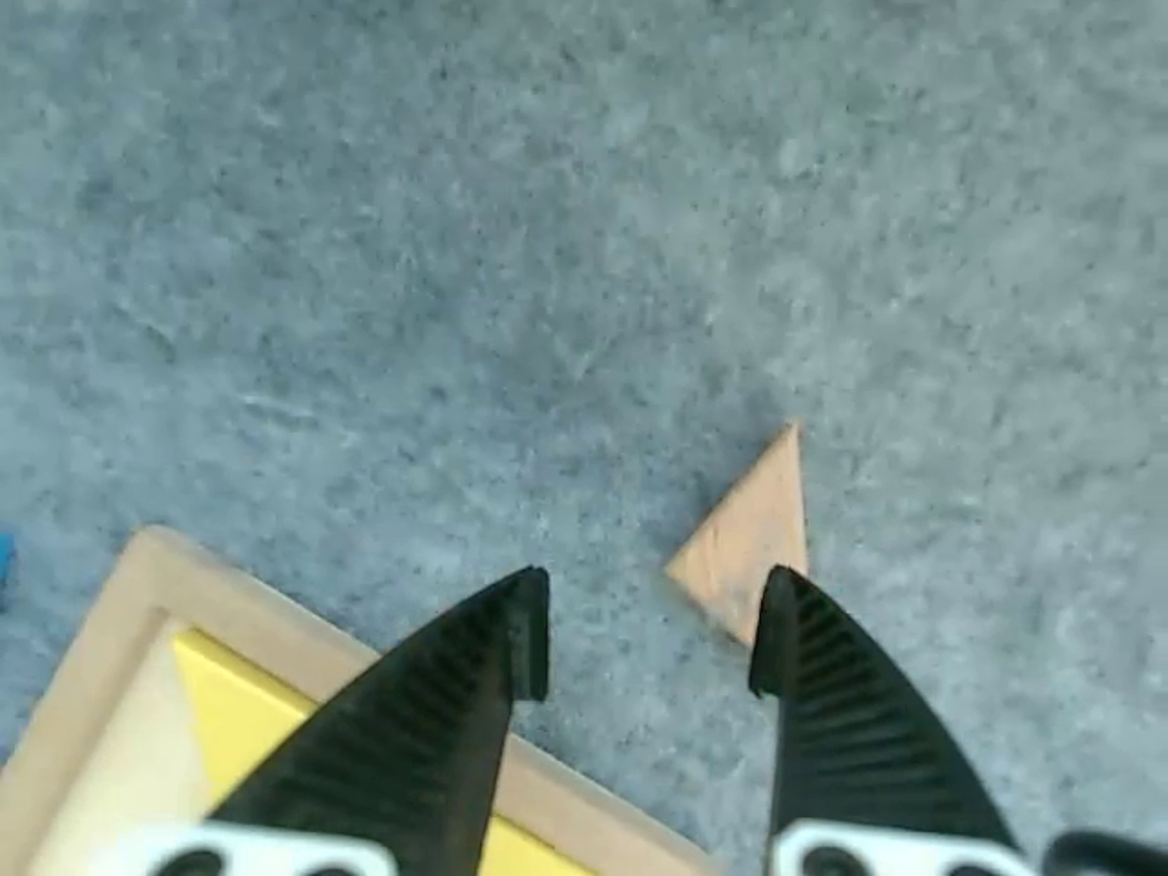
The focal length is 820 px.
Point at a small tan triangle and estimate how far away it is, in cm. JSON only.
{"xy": [749, 533], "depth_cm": 14.8}
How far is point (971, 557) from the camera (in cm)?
14.8
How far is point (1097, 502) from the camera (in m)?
0.15
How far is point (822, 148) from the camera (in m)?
0.15
